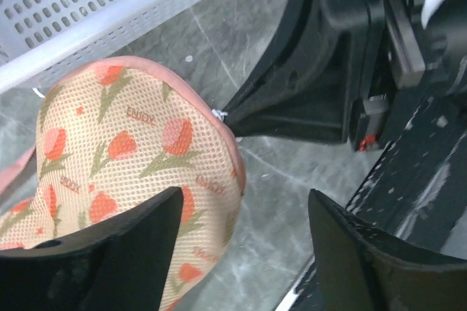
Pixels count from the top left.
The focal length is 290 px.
Which half of the picture (right or left) would you mask so that the pink strap at x=2, y=182 stays visible?
Right.
Moving the basket at x=39, y=35 which way, right or left, would make it less off-centre in the picture?
Right.
